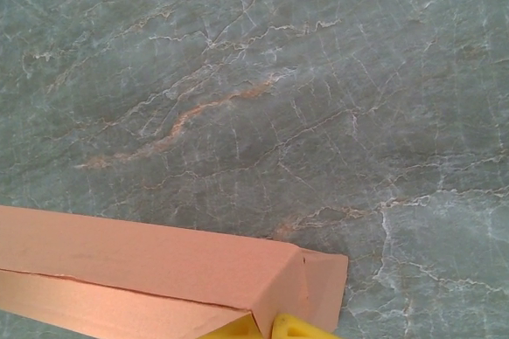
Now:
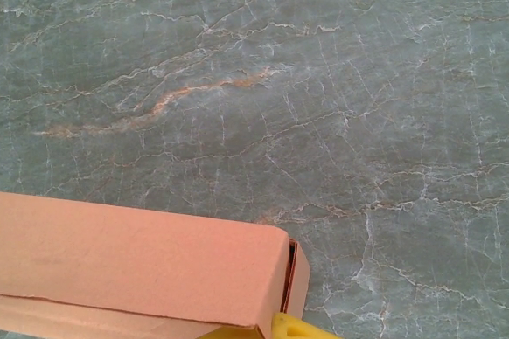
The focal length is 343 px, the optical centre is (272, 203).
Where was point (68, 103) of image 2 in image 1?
[99, 135]
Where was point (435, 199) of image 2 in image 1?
[454, 190]
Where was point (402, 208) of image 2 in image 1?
[419, 203]
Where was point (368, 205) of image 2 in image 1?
[384, 203]
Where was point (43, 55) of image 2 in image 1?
[72, 93]
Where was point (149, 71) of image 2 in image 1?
[164, 94]
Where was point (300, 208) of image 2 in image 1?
[316, 212]
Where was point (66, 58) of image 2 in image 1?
[92, 92]
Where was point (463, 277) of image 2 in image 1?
[488, 268]
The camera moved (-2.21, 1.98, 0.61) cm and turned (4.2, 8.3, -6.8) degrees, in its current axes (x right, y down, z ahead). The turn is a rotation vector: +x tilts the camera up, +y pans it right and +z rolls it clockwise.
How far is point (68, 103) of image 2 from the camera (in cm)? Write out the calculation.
Match in image 1: (99, 135)
Lens distortion: small
Corrected for the turn = (99, 135) rotated by (-4.2, -8.3, 6.8) degrees = (43, 132)
Parallax in y = 132 - 103 = 29 px
Pixels from centre = 132 - 203 = -71 px
Depth = (focal length * move down - pixels from centre * move ahead) / parallax = (343 * 1.98 - (-71) * 0.61) / 29 = (679.14 - (-43.31)) / 29 = 722.45 / 29 = 24.9 cm
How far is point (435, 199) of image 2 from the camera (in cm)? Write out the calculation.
Match in image 1: (454, 190)
Lens distortion: small
Corrected for the turn = (454, 190) rotated by (-4.2, -8.3, 6.8) degrees = (394, 233)
Parallax in x = 394 - 435 = -41 px
Pixels from centre = 394 - 272 = 122 px
Depth = (focal length * move right - pixels from centre * move ahead) / parallax = (343 * (-2.21) - 122 * 0.61) / (-41) = (-758.03 - 74.42) / (-41) = -832.45 / (-41) = 20.3 cm
